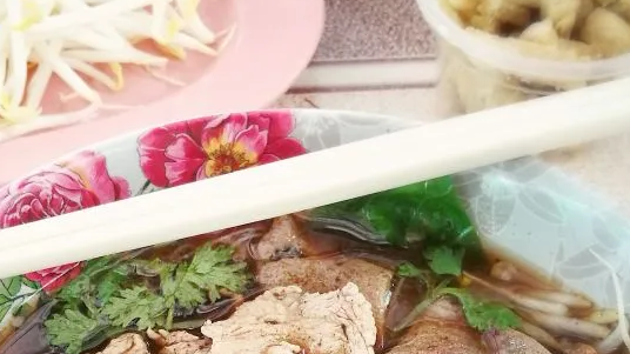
<question>What's the z-distance of the sliced pork seen at column 294, row 341 from the camera? (in inches)</question>
<answer>12.9</answer>
<question>How far do you reckon the cilantro sprig seen at column 141, row 294 is from the sliced pork seen at column 294, row 341? (in inches)</question>
<answer>1.6</answer>
<question>Tell me the distance between the camera and the cilantro sprig seen at column 141, row 294. (in inches)</question>
<answer>13.7</answer>
